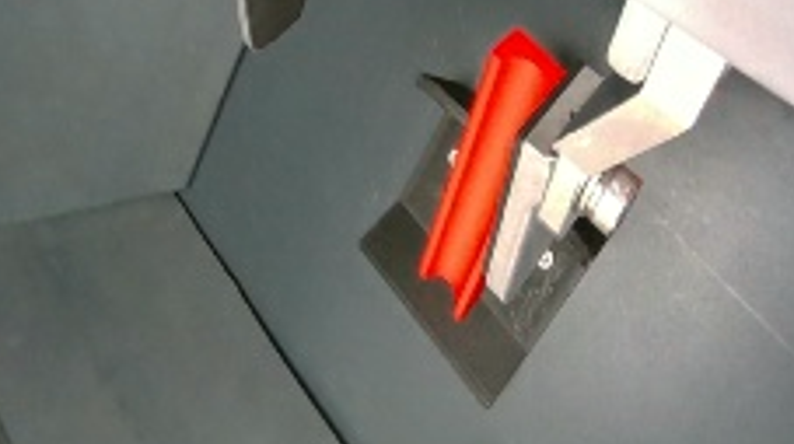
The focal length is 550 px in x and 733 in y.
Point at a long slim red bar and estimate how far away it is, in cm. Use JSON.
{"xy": [519, 78], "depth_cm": 25.8}
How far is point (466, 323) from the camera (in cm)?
36.3
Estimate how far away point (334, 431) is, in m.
0.455
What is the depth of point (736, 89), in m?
0.295
